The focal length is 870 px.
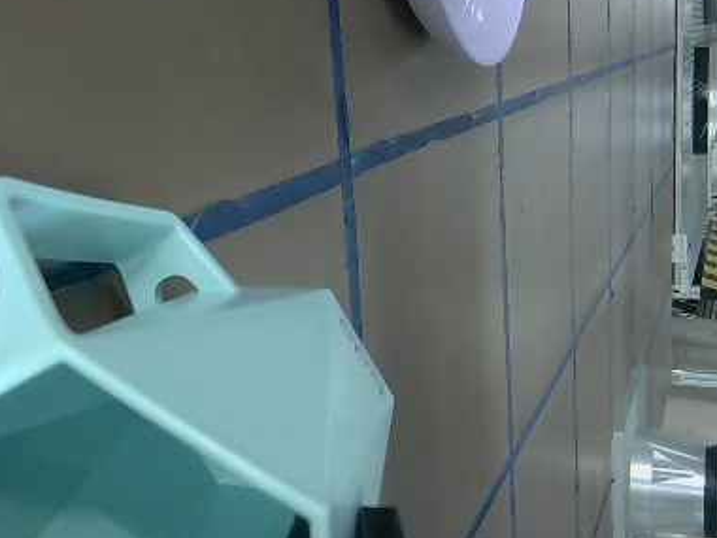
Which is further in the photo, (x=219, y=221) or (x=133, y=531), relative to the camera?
(x=219, y=221)

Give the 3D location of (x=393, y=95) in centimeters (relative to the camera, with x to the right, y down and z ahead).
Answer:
(1.5, -7.6, 38.7)

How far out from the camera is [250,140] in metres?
0.275

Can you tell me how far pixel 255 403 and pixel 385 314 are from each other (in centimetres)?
24.4

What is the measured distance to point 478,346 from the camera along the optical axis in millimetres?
530

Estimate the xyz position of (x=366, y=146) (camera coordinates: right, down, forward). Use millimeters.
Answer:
(3, -51, 362)

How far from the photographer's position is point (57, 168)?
0.635 ft

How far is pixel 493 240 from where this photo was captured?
555 mm

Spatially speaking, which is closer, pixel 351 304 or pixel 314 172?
pixel 314 172

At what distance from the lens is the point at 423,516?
0.446 m

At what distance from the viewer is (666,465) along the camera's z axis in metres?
1.166

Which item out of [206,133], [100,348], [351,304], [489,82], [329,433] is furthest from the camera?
[489,82]

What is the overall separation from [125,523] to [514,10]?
37.2 cm

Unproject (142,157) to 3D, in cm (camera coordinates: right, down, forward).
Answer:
(-5.6, -2.9, 22.3)

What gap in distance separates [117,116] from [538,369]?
0.531 m

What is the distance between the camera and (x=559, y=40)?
733 mm

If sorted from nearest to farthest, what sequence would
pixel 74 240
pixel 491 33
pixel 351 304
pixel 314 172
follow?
pixel 74 240 → pixel 314 172 → pixel 351 304 → pixel 491 33

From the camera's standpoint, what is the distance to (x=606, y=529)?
107.2cm

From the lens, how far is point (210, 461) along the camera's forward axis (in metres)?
0.220

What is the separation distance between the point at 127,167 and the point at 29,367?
9.9 centimetres

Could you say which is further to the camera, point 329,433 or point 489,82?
point 489,82

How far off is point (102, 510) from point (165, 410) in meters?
0.074
